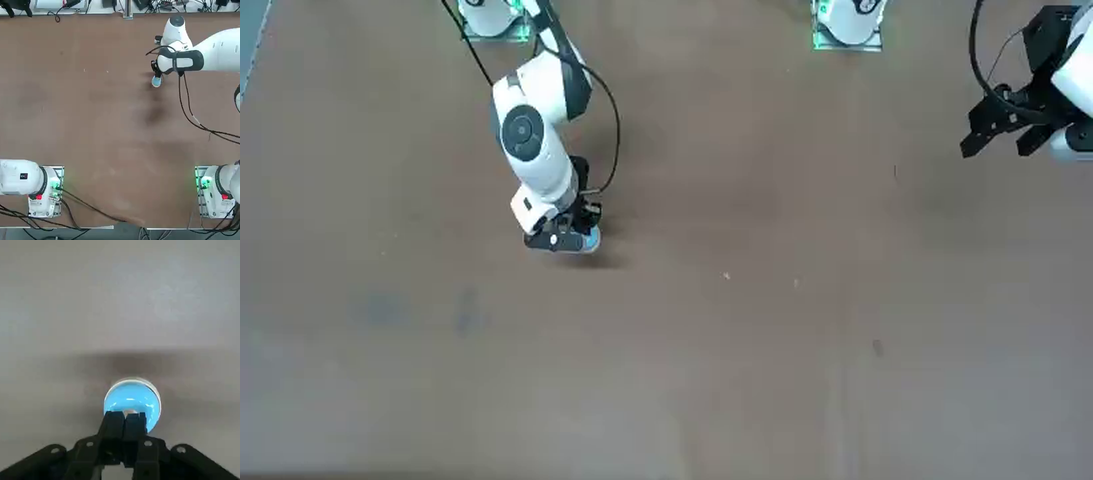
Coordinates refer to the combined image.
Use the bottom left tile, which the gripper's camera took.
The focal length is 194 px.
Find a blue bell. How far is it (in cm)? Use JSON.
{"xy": [132, 400], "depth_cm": 18.8}
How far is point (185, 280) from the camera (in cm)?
19.4
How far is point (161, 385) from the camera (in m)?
0.213
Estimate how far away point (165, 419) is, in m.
0.219
